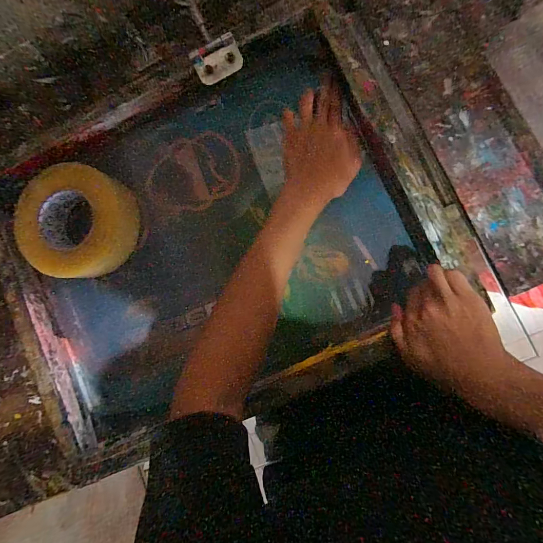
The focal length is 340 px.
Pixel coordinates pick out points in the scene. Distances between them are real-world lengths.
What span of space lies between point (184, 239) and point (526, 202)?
437mm

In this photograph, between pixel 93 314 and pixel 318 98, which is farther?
pixel 93 314

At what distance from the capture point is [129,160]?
1.503 ft

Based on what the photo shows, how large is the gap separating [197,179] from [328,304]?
244mm

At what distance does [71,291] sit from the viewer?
48.3cm

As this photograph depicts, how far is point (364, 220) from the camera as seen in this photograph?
432mm

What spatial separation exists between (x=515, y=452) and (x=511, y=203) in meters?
0.28

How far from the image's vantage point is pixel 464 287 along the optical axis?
34.1 cm

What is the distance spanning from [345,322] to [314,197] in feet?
0.54

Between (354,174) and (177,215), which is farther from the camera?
(177,215)

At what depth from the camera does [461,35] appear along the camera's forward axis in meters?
0.42

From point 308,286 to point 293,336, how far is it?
67 mm

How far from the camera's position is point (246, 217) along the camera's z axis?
0.46 meters

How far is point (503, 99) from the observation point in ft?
1.34

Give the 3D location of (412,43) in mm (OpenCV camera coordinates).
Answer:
(184, -297, 427)

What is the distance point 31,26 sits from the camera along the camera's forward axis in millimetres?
432

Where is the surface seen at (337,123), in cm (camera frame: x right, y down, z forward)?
(8.3, -18.6, 41.7)

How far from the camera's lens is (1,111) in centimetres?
50.0

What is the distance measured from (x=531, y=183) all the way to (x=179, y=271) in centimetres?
46.1

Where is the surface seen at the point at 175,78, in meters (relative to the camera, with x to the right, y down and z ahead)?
(-0.128, -0.257, 0.440)
